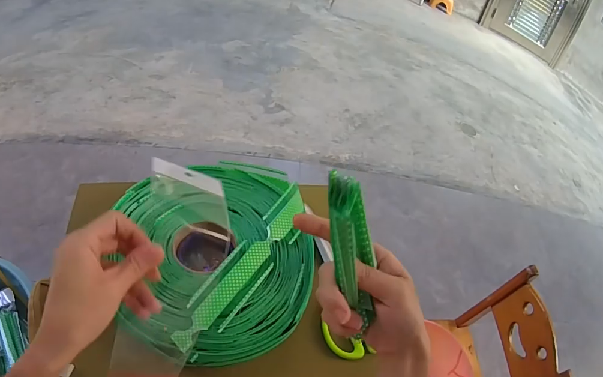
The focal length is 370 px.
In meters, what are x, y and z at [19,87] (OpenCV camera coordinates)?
(-1.384, -0.587, 1.427)

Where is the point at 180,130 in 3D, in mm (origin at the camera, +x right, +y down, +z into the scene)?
(-463, -235, 1379)

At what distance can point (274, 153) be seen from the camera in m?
1.381

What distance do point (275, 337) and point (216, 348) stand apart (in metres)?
0.073

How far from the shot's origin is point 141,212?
0.452 m

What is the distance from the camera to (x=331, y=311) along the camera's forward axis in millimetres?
259

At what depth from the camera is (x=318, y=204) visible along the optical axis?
980 mm

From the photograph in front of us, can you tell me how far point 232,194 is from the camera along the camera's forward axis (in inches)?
20.28

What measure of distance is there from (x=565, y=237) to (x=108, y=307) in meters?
1.976

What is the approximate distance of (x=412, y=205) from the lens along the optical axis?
1413mm

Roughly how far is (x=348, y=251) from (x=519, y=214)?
1643mm

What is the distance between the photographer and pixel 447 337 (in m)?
0.658

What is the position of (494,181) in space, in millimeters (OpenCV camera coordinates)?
(953, -68, 1637)

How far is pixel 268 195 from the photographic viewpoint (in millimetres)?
531

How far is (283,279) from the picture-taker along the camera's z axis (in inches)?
17.50

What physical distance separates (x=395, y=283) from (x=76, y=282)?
0.230 metres
